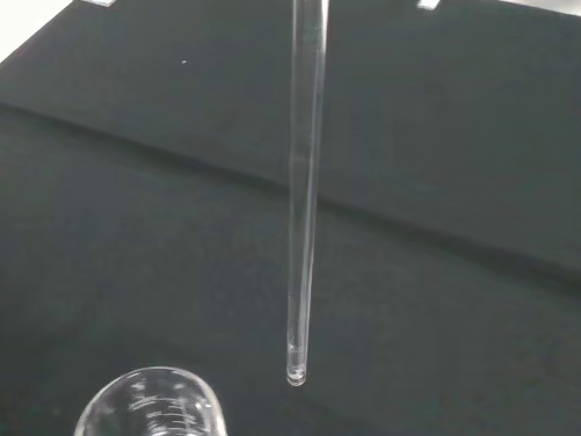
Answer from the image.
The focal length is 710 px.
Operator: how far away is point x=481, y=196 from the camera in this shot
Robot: It's about 56.1 centimetres away.
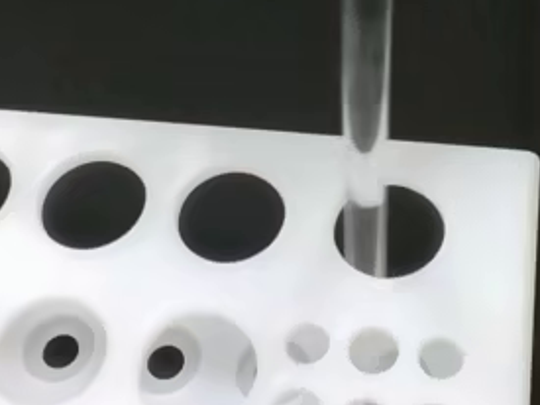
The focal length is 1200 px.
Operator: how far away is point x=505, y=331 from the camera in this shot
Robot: It's about 22.1 centimetres away.
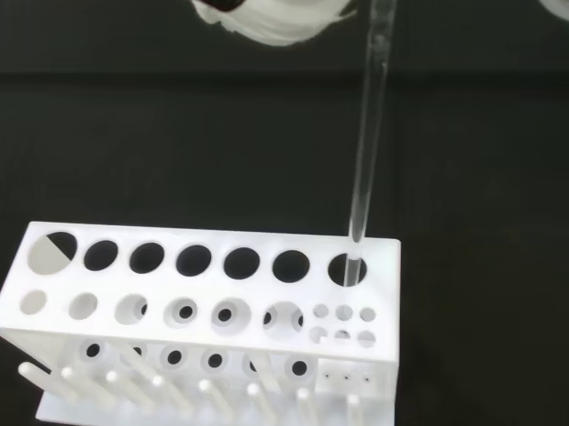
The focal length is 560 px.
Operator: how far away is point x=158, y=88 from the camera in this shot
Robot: It's about 53.6 centimetres away.
